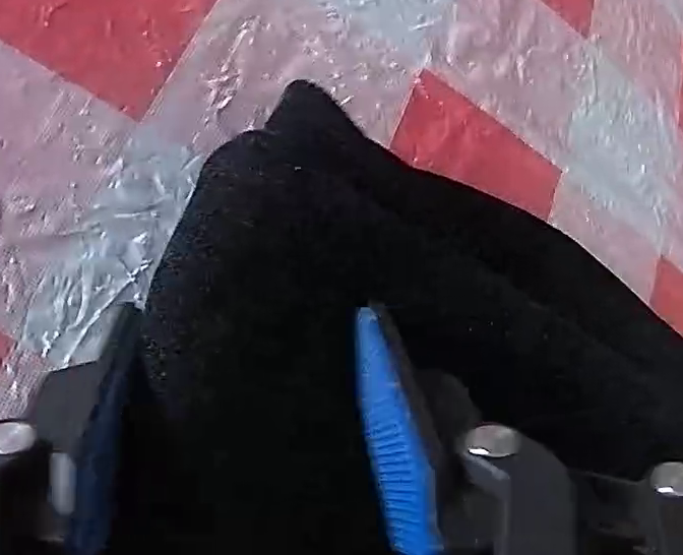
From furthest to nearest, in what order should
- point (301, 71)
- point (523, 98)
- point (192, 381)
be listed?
point (523, 98) → point (301, 71) → point (192, 381)

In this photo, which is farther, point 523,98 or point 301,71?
point 523,98

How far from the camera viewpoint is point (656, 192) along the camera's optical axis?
202 mm

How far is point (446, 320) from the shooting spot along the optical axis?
0.142 metres

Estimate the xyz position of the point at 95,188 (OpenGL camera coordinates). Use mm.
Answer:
(-52, 18, -125)

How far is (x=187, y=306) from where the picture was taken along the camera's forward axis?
0.387ft

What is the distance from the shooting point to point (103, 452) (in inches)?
3.23

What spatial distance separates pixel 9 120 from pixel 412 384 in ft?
0.316

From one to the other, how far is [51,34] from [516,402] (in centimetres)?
14.0

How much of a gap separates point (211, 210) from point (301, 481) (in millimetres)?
59

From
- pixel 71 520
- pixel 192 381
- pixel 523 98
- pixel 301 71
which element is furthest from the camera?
pixel 523 98

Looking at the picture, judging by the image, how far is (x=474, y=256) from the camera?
15.3 centimetres

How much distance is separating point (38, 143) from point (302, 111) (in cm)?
6.1

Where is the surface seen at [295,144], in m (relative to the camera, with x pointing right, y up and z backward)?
(-0.010, 0.030, -0.138)

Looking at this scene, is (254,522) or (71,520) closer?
(71,520)

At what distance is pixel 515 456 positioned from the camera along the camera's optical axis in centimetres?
7.9

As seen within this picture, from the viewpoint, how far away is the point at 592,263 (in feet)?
0.564

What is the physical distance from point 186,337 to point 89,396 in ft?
0.111

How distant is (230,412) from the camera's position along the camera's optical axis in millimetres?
120

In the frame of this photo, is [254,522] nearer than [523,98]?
Yes

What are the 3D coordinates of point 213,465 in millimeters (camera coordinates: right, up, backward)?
(-24, -38, -119)

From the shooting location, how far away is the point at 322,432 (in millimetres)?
128
